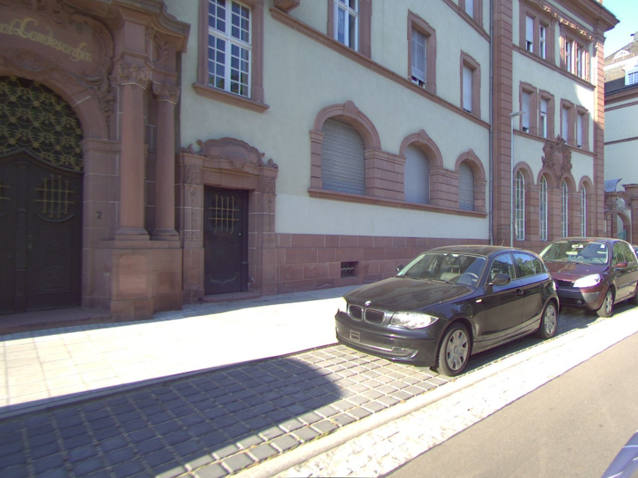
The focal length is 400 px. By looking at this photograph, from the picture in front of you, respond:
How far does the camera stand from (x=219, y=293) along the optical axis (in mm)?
8854

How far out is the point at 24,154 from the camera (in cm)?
658

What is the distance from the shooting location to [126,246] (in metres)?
6.54

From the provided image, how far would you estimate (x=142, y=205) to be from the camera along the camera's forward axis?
681 centimetres

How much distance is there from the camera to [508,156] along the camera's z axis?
18528 millimetres

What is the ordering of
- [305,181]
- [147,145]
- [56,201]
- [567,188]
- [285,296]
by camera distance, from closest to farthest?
[56,201] < [147,145] < [285,296] < [305,181] < [567,188]

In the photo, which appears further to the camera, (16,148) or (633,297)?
(633,297)

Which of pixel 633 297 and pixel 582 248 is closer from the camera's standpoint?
pixel 633 297

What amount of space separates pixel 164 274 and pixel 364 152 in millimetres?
7562

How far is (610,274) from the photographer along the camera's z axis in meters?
7.89

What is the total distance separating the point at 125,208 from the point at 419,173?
1089cm

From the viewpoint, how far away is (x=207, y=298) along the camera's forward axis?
827 centimetres

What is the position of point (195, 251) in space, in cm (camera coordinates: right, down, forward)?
(-249, 23, 811)

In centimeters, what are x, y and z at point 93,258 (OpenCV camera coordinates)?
(-387, 33, 694)

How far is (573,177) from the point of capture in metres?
22.2

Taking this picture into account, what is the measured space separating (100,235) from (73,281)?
0.92 m

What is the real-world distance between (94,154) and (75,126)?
615 millimetres

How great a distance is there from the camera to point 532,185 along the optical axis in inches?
786

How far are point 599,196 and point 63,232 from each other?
27516 millimetres

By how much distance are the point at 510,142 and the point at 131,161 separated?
57.1 ft

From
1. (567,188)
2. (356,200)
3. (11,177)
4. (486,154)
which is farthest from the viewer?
(567,188)

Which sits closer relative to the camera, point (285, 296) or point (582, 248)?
point (285, 296)

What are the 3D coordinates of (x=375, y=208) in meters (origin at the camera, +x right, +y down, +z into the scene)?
(1.80, -0.91, 12.42)
